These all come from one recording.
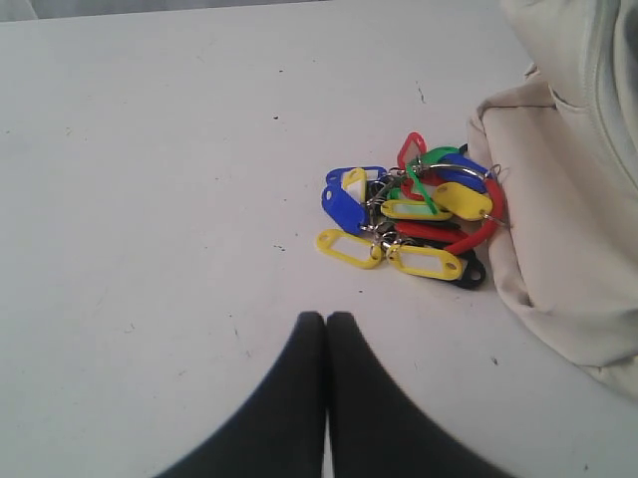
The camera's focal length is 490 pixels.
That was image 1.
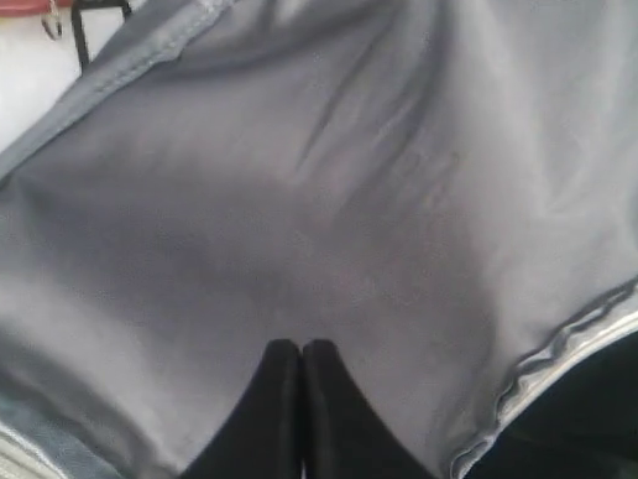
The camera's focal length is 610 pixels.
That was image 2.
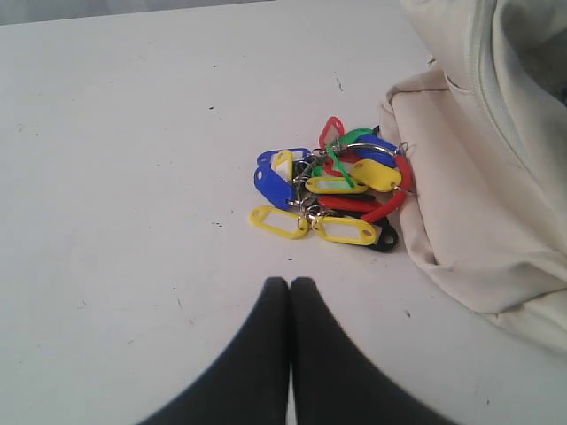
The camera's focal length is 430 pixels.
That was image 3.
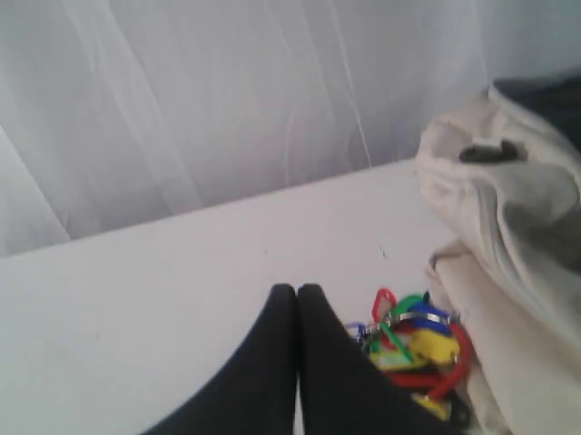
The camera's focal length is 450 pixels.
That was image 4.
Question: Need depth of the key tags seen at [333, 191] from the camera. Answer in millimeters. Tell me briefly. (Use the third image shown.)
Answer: Close to 318 mm.

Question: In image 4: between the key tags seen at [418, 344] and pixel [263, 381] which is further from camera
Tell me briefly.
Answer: The key tags seen at [418, 344].

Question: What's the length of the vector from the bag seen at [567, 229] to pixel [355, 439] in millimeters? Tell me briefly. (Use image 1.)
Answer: Just about 246 mm.

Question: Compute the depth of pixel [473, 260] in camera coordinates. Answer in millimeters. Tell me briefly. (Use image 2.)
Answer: Roughly 281 mm.

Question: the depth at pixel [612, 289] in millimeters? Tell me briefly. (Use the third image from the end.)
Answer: Approximately 297 mm.

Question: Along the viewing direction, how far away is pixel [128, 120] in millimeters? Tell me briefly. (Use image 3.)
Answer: 438 mm or so.

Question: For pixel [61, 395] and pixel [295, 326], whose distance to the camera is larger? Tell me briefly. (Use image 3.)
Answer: Pixel [61, 395] is further.

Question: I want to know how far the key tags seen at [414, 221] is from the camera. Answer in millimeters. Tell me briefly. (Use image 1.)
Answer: It's about 318 mm away.

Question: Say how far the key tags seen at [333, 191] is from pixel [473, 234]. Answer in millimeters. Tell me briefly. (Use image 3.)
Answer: The distance is about 99 mm.

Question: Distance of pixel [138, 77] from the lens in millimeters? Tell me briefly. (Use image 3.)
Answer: Pixel [138, 77] sits about 505 mm away.

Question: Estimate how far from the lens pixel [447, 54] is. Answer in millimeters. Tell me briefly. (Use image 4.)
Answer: About 700 mm from the camera.

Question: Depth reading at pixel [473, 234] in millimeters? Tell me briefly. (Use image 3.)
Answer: It's roughly 258 mm from the lens.

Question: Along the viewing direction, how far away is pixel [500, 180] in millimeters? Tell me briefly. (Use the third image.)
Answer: Its depth is about 283 mm.

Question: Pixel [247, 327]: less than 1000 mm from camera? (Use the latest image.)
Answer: Yes.

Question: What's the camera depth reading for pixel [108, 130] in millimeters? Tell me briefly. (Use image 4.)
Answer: I'd estimate 735 mm.

